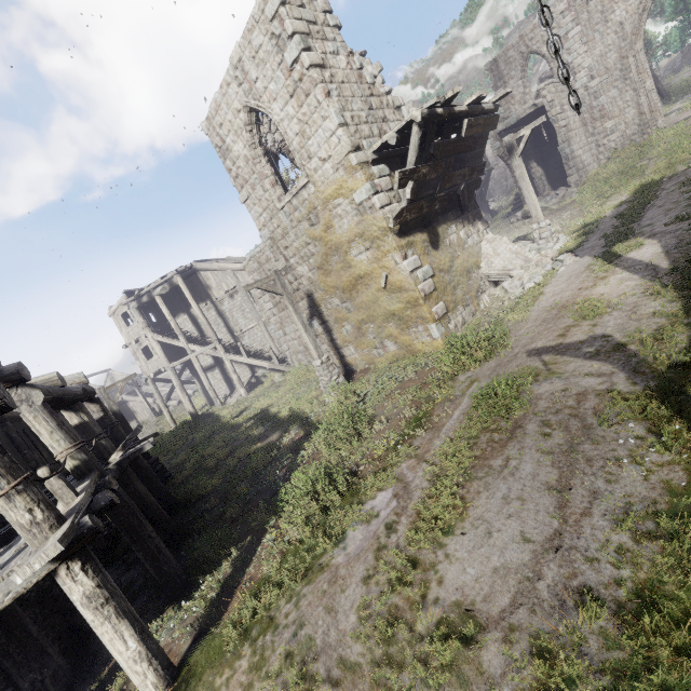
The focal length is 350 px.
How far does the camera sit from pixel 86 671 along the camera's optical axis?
623cm

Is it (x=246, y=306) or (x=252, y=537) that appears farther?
(x=246, y=306)

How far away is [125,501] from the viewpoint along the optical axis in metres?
6.84

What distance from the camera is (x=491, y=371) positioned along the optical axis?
784cm

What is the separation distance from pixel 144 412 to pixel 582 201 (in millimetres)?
40917

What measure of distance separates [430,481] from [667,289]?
6.10m

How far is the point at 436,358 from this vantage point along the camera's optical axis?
34.0ft

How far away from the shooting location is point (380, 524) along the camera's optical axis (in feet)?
17.6

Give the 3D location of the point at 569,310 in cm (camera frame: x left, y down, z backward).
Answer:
(-546, -86, -842)

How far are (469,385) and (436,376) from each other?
1725 millimetres

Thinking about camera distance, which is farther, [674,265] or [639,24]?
[639,24]

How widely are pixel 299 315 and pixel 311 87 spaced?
22.4 feet

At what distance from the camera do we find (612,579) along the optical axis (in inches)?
127

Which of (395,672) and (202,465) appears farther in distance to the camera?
(202,465)

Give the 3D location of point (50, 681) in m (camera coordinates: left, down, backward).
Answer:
(5.02, 5.72, -5.88)

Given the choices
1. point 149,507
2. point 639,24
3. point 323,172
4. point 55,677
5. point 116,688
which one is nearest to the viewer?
point 116,688

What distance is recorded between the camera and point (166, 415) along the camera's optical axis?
2670 centimetres

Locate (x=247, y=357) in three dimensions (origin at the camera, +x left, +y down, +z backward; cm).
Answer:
(677, 86, -2394)

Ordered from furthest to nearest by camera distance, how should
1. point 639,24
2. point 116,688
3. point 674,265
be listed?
point 639,24
point 674,265
point 116,688

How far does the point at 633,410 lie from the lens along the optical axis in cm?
482

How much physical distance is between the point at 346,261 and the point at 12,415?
11384 millimetres

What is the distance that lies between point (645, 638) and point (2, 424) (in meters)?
13.9

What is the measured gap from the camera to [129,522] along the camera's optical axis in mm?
6758
